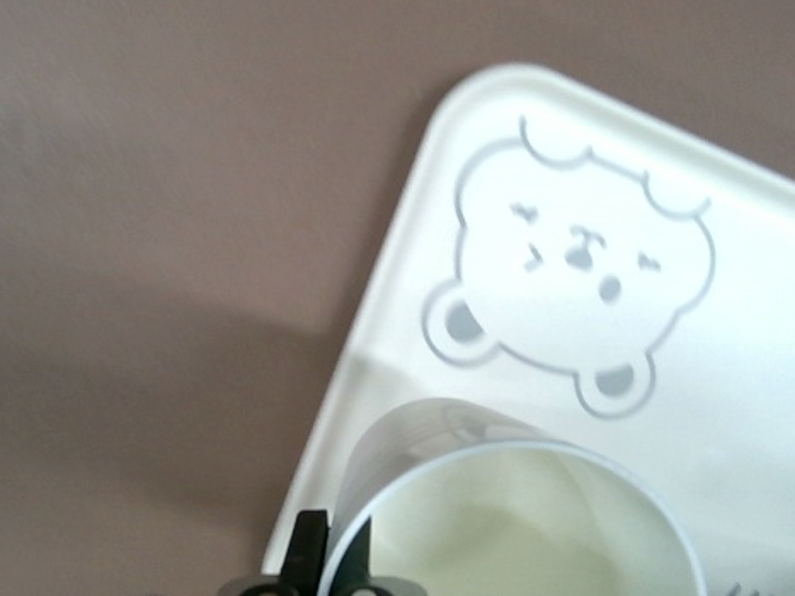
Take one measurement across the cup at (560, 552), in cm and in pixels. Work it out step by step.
True size ≈ 8.1 cm
Edge pixels: (327, 554), (693, 552)
Apparent size = √((693 - 327)² + (554 - 552)²) = 366 px
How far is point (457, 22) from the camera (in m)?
0.224
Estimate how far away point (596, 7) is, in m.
0.227
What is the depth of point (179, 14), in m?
0.215
